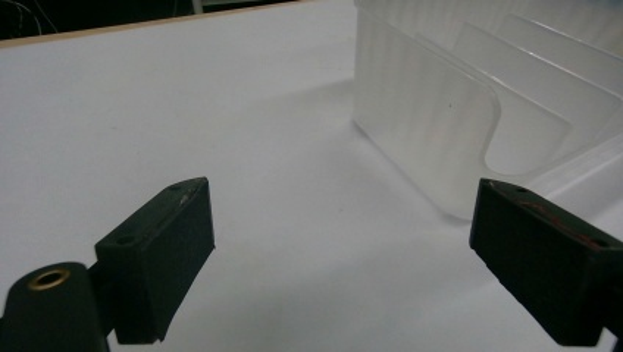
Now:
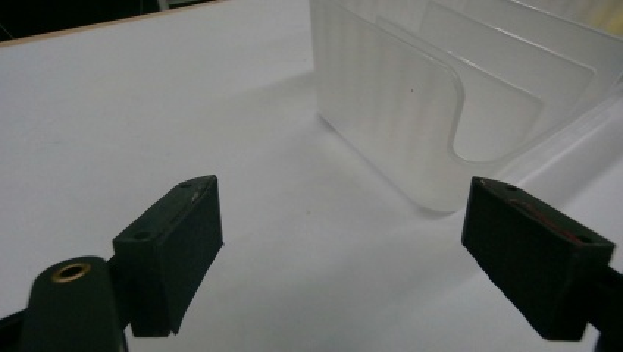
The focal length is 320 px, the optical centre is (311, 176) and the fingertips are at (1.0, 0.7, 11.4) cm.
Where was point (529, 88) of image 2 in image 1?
[558, 111]
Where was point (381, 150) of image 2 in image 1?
[412, 158]
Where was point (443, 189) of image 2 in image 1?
[469, 198]
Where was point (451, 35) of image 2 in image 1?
[484, 56]
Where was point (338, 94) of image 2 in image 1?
[376, 103]
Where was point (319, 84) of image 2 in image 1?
[357, 92]
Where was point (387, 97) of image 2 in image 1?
[423, 109]
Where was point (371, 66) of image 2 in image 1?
[411, 79]
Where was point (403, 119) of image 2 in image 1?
[437, 130]
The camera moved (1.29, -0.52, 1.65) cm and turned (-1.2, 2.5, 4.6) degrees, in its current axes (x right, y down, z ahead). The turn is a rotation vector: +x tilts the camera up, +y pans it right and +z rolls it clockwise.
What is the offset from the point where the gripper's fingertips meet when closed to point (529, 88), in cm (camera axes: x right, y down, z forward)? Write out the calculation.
In image 1: (558, 111)
Lens distortion: small
Corrected for the turn = (558, 111) rotated by (1.2, -2.5, -4.6) degrees = (532, 88)
Shift in x = 532 - 529 = 3 px, too small to triangulate
Estimated depth ≈ 20.8 cm
Right of the camera ≈ 14.3 cm
Down from the camera ≈ -5.8 cm
From the fingertips = (right, down, depth) - fingertips = (14.3, -5.8, 20.8) - (1.0, 0.7, 11.4) = (13.3, -6.5, 9.4) cm
Between the fingers? no
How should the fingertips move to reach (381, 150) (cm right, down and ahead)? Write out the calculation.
In image 1: (412, 158)
Lens distortion: small
Corrected for the turn = (412, 158) rotated by (1.2, -2.5, -4.6) degrees = (395, 144)
Shift in x = 395 - 381 = 14 px
Pixels from centre = 395 - 311 = 84 px
Depth = (focal length * move right - pixels from centre * move ahead) / shift = (320 * 1.29 - 84 * 1.65) / 14 = (412.8 - 138.6) / 14 = 274.2 / 14 = 19.6 cm
Right of the camera = (x - centre x) * depth / focal length = (381 - 311) * 19.6 / 320 = 4.3 cm
Down from the camera = (y - centre y) * depth / focal length = (150 - 176) * 19.6 / 320 = -1.6 cm
From the fingertips = (right, down, depth) - fingertips = (4.3, -1.6, 19.6) - (1.0, 0.7, 11.4) = (3.3, -2.3, 8.2) cm
Between the fingers? no
